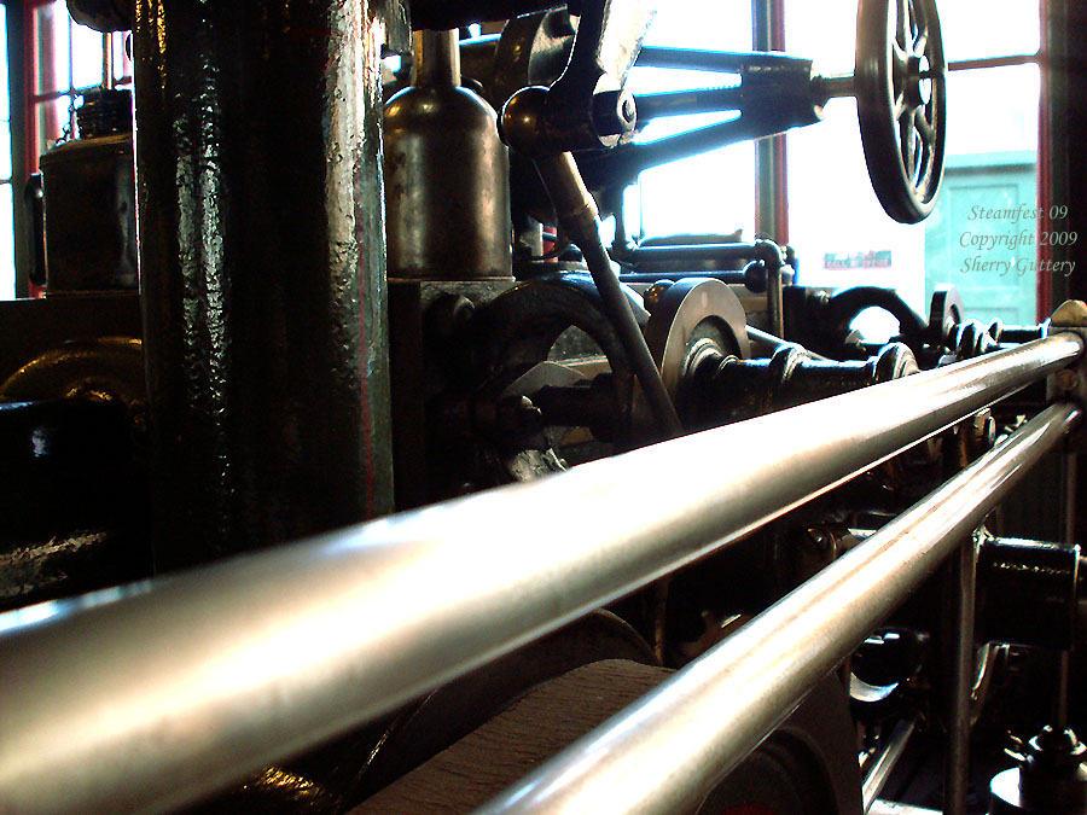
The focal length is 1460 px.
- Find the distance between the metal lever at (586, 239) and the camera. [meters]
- 2.12 metres
